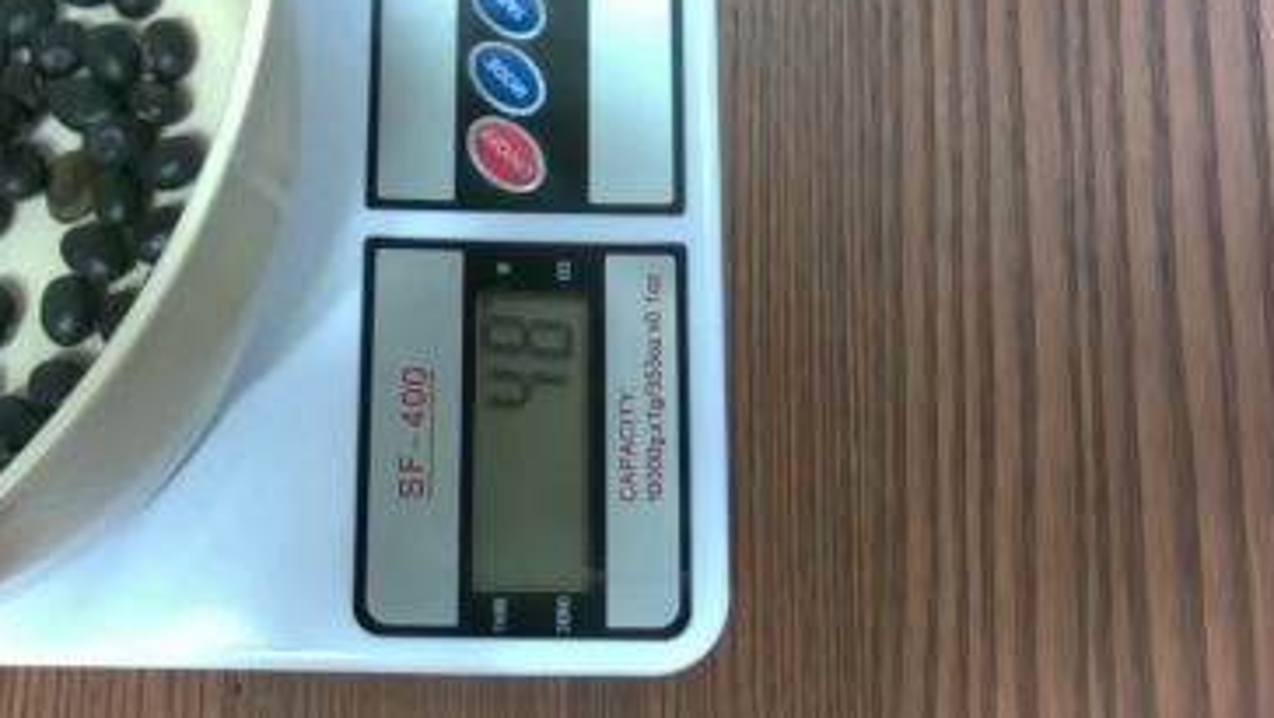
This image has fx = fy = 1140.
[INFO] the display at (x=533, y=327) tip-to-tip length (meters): 0.05
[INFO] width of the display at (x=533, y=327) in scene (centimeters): 2
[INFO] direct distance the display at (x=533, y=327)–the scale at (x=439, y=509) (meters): 0.04
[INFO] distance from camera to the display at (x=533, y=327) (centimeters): 20
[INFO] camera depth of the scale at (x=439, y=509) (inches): 8
